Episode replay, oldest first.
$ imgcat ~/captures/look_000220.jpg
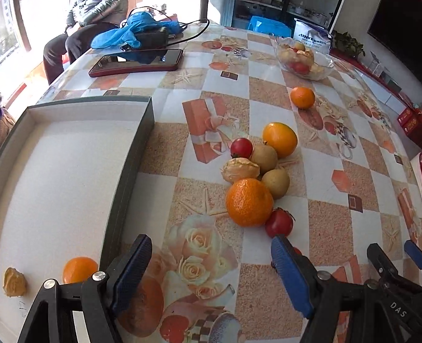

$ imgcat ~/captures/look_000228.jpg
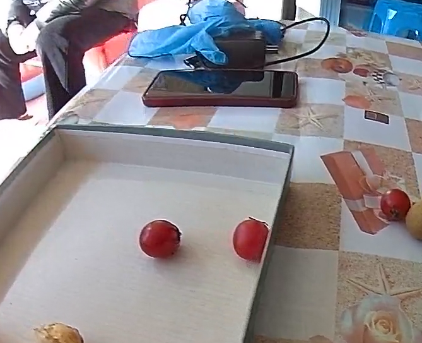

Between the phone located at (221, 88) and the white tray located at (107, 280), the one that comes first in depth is the white tray.
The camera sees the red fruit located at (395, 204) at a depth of 0.240 m.
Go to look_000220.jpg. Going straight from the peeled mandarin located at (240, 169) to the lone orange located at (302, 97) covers 0.156 m.
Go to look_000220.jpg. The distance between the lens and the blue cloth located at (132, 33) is 0.270 m.
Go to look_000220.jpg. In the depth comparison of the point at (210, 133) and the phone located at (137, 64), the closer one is the point at (210, 133).
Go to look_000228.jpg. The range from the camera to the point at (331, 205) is 0.265 m.
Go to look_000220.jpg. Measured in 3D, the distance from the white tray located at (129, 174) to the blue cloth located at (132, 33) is 0.309 m.
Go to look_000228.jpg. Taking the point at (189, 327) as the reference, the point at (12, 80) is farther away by 1.228 m.
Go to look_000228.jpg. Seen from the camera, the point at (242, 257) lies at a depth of 0.225 m.
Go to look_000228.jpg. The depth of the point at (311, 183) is 0.287 m.
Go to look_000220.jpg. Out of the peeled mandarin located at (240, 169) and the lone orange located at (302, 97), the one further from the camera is the lone orange.
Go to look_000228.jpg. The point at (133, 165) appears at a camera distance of 0.319 m.
